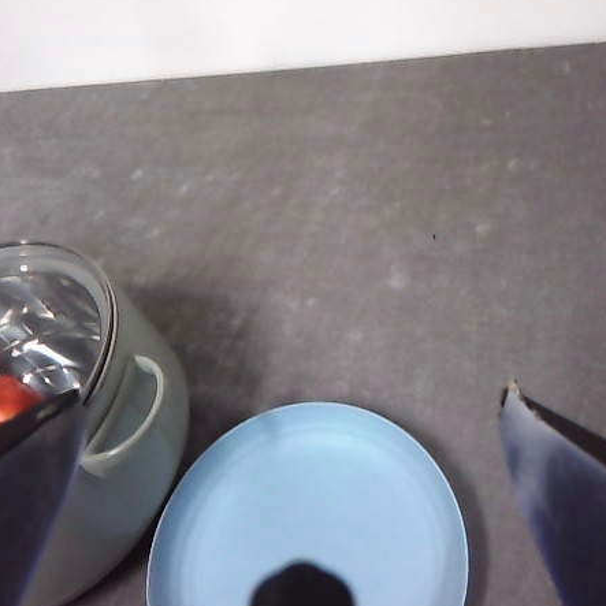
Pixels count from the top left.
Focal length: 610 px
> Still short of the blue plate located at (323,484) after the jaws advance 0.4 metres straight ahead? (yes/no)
No
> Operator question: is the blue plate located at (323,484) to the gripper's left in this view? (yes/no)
No
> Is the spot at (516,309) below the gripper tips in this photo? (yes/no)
No
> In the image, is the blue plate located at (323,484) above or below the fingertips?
Below
